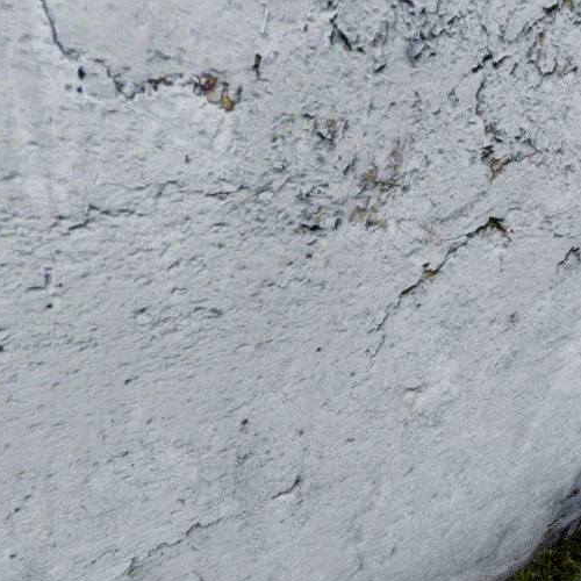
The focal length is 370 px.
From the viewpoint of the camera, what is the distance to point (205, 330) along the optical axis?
161 cm

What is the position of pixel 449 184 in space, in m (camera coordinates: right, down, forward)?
(0.80, -0.54, 1.82)

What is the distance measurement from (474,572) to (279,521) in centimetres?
377

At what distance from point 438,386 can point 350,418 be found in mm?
719

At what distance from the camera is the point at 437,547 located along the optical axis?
3736 millimetres

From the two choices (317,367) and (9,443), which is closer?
(9,443)

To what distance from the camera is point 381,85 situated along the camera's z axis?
1.46 metres

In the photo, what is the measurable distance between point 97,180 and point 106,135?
145 millimetres

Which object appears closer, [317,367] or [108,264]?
[108,264]

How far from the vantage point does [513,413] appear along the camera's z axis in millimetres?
3216

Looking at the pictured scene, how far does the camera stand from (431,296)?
2122 mm

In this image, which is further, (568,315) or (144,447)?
(568,315)

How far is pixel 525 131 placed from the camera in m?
1.88

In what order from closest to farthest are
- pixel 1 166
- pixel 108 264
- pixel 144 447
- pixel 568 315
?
1. pixel 1 166
2. pixel 108 264
3. pixel 144 447
4. pixel 568 315

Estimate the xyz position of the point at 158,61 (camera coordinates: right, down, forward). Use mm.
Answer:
(-402, -707, 1141)

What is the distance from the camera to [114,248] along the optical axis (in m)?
1.32

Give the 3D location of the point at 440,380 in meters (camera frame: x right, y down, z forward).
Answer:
(1.04, 0.61, 2.52)

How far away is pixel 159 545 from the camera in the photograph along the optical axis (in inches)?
80.7

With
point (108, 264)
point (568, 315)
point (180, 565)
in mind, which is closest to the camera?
point (108, 264)

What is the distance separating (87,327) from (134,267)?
0.28 m

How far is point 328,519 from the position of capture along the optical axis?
265 cm

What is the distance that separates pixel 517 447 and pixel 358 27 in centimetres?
391

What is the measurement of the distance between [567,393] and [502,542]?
234 centimetres
